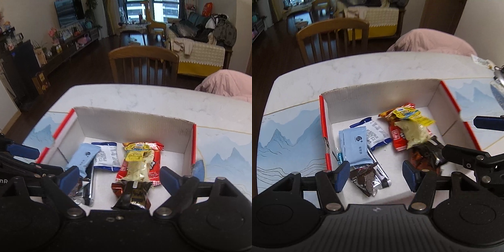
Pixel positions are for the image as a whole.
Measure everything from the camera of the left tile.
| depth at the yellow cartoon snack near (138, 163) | 0.274m |
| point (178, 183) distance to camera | 0.094m |
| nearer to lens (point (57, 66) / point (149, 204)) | point (149, 204) |
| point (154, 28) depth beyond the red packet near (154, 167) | 3.353m |
